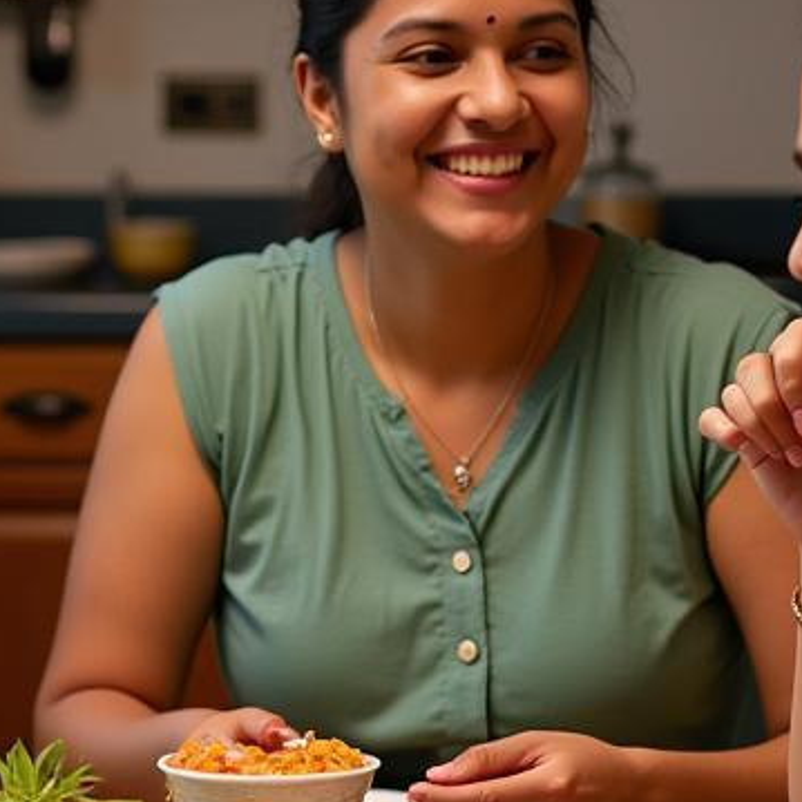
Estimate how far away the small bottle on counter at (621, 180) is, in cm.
475.0
